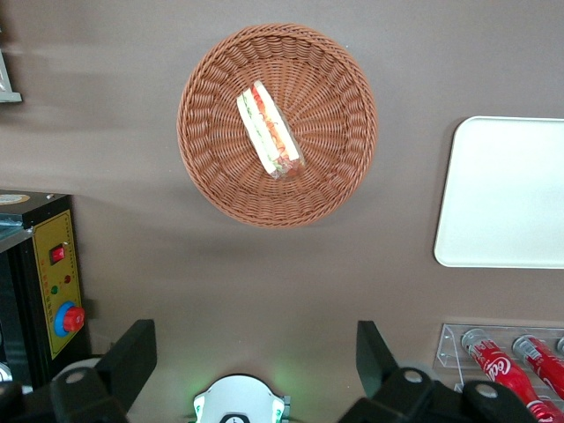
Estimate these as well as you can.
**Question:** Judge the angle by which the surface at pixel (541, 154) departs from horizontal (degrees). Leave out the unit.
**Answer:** 0

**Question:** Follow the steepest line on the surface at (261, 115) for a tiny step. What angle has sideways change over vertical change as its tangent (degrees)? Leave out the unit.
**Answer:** 43

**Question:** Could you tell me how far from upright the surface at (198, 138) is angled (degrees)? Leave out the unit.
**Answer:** 32

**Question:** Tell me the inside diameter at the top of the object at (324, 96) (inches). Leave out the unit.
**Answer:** 10.9

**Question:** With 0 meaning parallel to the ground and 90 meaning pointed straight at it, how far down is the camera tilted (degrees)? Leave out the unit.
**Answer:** 73

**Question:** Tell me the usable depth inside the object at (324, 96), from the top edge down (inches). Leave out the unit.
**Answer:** 1.7

